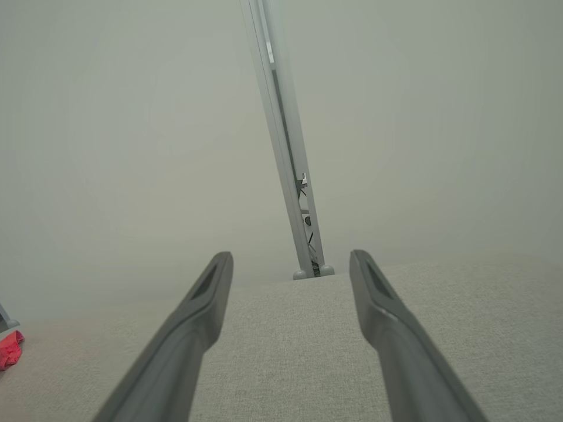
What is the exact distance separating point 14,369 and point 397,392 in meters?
0.572

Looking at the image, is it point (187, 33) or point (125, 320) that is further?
point (187, 33)

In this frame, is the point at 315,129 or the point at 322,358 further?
the point at 315,129

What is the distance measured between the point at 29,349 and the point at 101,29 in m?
0.663

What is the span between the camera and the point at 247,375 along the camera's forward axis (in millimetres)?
293

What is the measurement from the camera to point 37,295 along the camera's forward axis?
87.0 cm

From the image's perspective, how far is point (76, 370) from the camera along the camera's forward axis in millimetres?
363

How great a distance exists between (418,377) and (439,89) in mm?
721

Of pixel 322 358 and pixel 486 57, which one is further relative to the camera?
pixel 486 57

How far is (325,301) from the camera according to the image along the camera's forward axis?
405 millimetres

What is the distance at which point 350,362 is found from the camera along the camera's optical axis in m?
0.283

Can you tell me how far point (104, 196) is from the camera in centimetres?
77.2

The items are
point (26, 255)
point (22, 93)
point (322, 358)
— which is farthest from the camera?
point (26, 255)

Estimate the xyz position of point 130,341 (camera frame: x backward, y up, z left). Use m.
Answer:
(-0.404, -0.188, 0.218)

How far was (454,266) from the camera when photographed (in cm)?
43.6

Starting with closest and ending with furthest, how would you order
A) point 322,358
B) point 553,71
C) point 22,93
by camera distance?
point 322,358 < point 553,71 < point 22,93

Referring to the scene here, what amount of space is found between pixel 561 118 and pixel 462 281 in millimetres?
529

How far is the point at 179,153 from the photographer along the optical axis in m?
0.729

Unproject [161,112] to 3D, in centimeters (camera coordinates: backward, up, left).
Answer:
(-70.7, 23.1, 28.3)

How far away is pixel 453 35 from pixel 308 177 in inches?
16.44

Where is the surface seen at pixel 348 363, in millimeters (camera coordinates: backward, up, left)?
(-282, -157, -68)

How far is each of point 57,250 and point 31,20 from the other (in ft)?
1.878

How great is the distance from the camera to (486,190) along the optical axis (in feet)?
2.238
